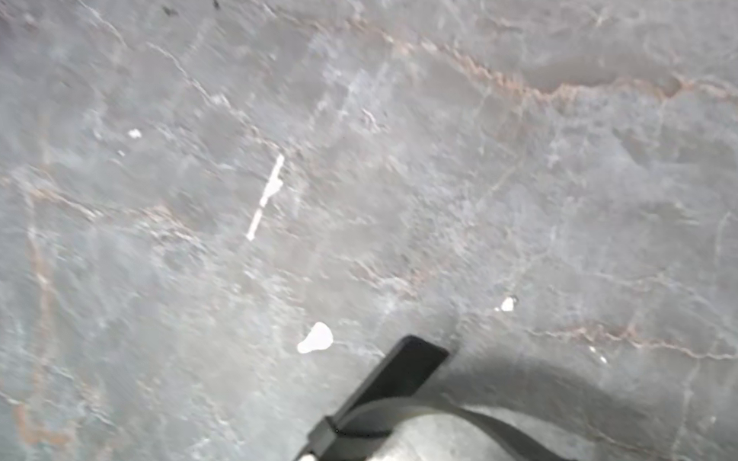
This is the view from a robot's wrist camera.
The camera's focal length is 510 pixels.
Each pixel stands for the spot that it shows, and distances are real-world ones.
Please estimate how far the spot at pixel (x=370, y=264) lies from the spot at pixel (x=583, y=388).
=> approx. 0.065 m
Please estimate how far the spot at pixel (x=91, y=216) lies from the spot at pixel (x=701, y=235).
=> approx. 0.191 m
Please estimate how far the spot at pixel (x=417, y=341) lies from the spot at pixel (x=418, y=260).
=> approx. 0.027 m
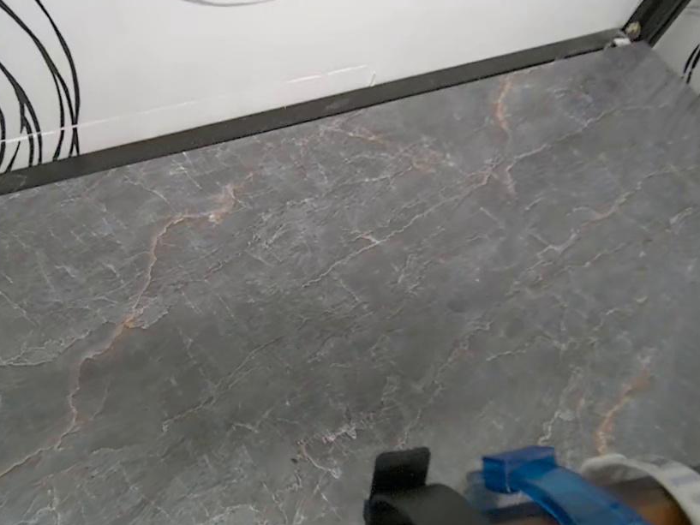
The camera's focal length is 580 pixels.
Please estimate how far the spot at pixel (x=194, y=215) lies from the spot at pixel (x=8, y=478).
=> approx. 0.194 m
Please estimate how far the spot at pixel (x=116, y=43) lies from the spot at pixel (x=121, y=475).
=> approx. 0.260 m
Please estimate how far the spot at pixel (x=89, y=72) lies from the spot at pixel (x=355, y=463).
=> approx. 0.296 m
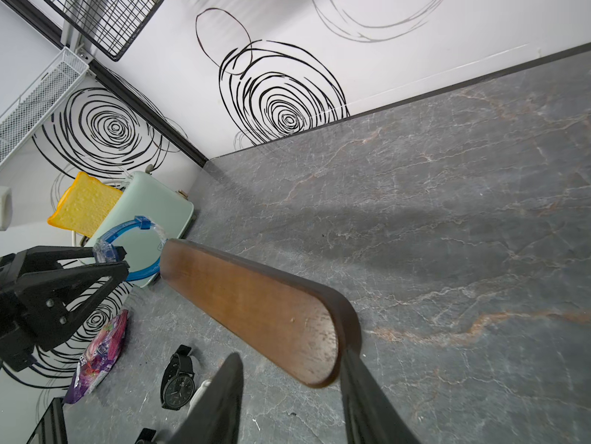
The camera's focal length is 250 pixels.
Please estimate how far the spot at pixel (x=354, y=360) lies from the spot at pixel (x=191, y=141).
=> approx. 0.874 m
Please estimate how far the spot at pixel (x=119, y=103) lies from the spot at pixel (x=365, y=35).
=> approx. 0.701 m
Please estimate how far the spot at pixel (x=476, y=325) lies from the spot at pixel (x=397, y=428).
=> approx. 0.199 m
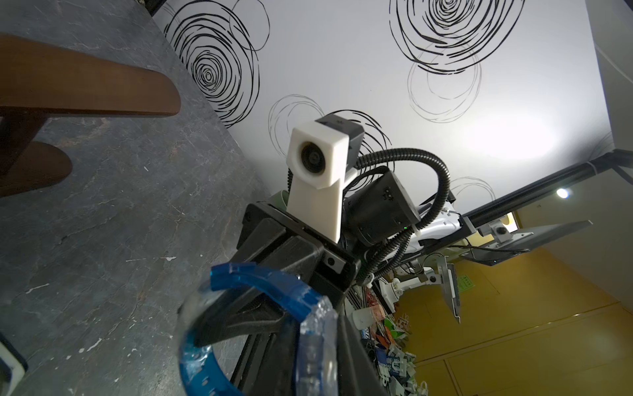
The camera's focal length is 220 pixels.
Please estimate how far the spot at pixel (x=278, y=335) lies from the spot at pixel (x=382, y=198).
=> approx. 0.164 m
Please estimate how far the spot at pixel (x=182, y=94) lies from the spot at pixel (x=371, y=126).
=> approx. 0.525 m
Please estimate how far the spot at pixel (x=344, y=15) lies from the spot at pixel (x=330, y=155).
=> approx. 0.647 m
